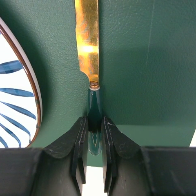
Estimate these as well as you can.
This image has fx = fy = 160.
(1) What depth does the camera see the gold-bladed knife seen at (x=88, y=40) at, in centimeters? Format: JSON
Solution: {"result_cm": 10.6}
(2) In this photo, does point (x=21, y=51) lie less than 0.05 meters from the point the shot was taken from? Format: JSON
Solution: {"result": false}
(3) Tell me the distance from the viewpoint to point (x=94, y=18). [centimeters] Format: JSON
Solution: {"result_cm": 9.8}
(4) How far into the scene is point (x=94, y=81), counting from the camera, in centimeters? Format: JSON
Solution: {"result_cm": 12.4}
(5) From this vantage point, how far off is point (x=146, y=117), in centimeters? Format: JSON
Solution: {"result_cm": 14.0}
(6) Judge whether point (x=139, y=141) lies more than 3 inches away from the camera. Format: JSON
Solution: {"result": true}
